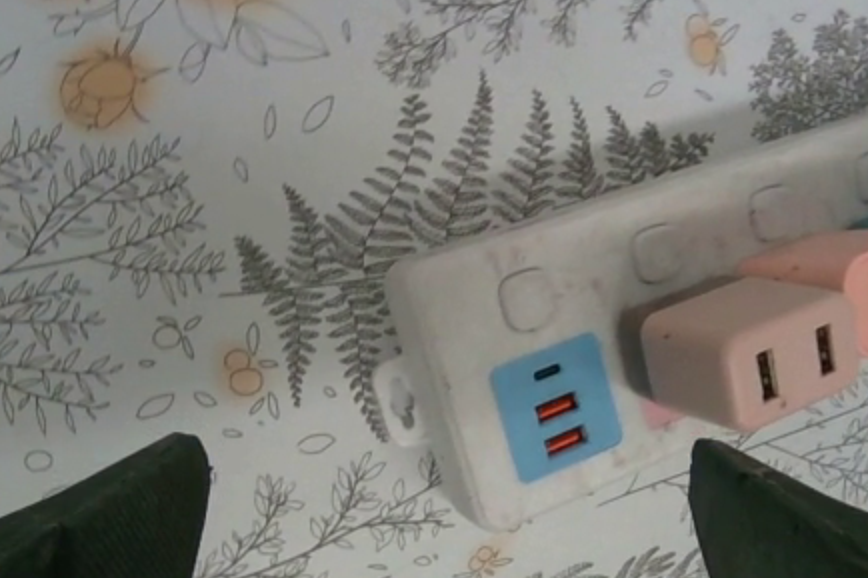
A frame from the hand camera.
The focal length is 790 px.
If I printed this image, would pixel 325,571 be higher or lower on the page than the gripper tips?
lower
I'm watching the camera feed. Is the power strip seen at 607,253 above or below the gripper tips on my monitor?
above
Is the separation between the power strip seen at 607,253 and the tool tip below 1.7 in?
nope
